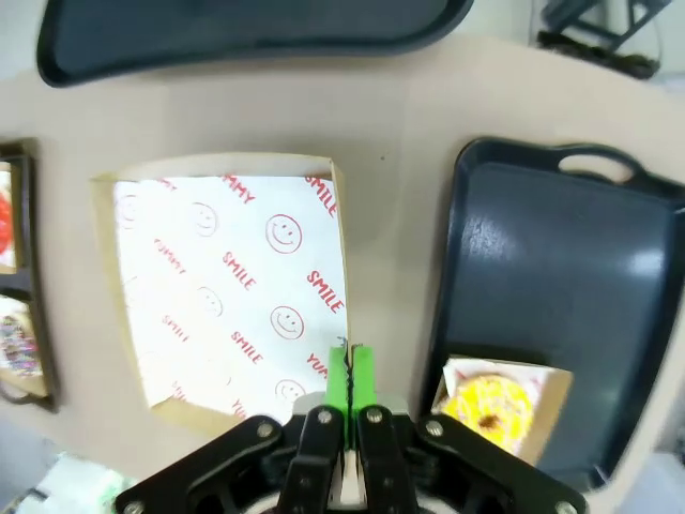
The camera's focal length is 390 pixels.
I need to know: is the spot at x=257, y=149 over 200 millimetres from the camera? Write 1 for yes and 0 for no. 1
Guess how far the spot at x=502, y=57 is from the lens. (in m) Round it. Approx. 0.30 metres.
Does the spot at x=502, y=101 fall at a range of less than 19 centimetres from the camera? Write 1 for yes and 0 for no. 0
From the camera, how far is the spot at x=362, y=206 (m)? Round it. Approx. 0.35 metres.
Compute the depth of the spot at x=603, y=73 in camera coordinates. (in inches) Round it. Approx. 11 inches.
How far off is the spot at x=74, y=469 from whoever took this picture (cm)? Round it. Approx. 58 centimetres.
